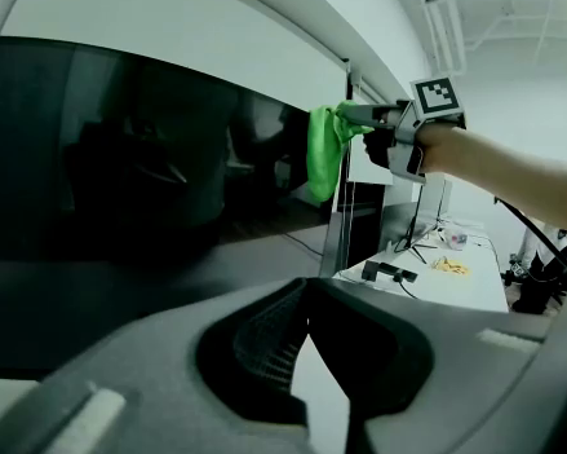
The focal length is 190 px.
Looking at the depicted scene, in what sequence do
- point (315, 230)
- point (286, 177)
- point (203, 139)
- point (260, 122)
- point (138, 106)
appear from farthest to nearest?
point (315, 230) > point (286, 177) > point (260, 122) > point (203, 139) > point (138, 106)

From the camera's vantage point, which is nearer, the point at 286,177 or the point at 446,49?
the point at 286,177

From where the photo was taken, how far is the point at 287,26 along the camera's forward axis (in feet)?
1.687

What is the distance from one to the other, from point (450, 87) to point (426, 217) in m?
0.980

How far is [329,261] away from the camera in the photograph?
0.661 meters

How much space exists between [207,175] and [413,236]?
961 millimetres

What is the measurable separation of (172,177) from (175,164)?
0.013m

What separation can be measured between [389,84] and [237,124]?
1.300 m

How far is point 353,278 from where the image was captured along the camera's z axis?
27.05 inches

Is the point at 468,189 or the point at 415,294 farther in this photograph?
the point at 468,189

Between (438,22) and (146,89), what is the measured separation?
2.532m

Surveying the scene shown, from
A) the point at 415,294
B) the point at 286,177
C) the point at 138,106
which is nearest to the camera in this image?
the point at 138,106

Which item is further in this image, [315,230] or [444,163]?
[315,230]

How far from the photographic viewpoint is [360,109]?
0.260 m

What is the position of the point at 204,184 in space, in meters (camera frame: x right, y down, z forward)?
(-0.088, -0.045, 0.209)

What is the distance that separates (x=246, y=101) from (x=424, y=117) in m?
0.238

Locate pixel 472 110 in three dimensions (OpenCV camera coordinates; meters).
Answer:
(2.453, -1.395, 1.541)

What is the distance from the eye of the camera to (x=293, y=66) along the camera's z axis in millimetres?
593

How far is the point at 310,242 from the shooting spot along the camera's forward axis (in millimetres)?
360

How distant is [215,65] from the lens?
435 mm

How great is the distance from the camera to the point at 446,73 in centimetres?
156.1

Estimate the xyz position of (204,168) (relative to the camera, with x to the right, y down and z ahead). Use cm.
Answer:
(-8.8, -6.1, 20.3)

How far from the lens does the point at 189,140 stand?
0.181m
